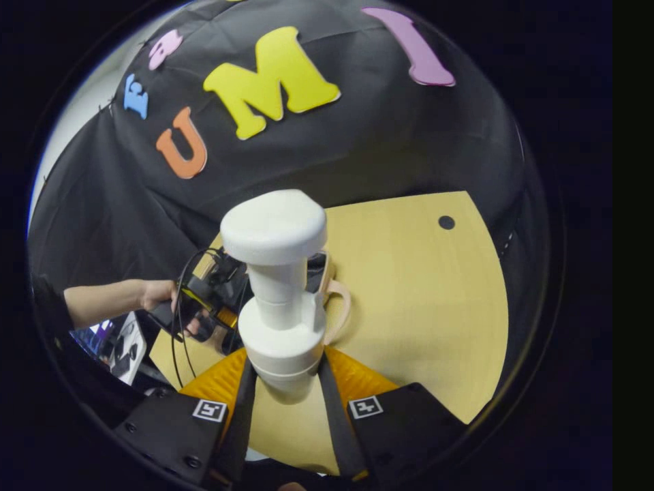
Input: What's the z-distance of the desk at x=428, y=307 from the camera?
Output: ~43.3cm
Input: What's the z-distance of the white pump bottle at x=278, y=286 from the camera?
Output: ~7.4cm
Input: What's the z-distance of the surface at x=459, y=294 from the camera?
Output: ~42.3cm
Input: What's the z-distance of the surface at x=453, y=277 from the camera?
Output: ~45.7cm
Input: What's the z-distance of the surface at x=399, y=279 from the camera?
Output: ~51.3cm
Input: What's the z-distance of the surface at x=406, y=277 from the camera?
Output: ~51.0cm
